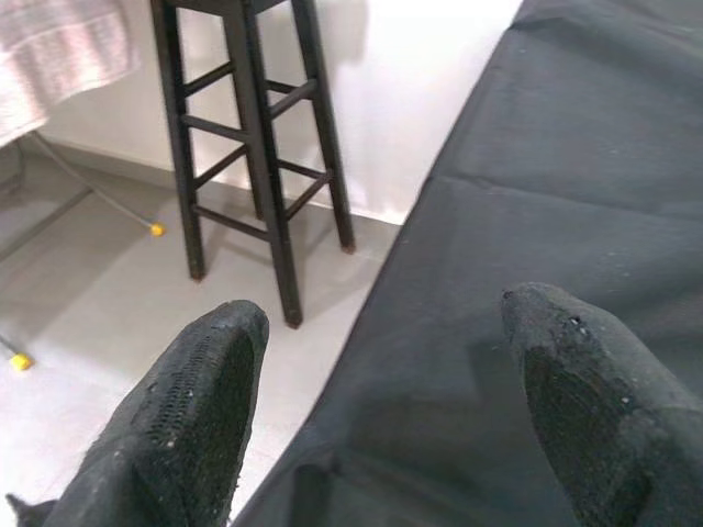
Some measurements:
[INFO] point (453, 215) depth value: 18.7 cm
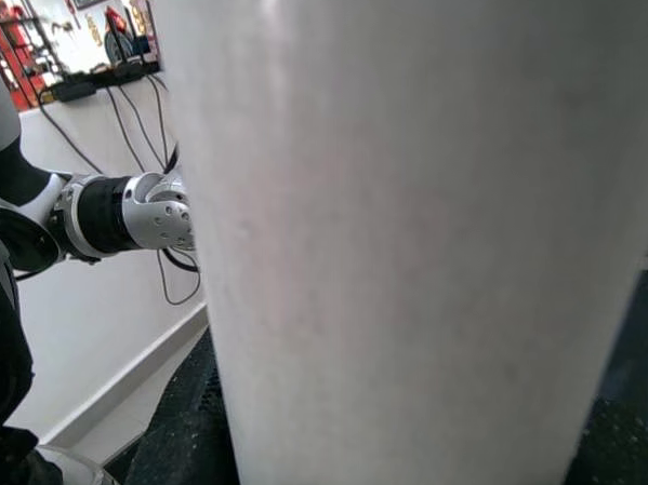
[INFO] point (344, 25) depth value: 4.7 cm
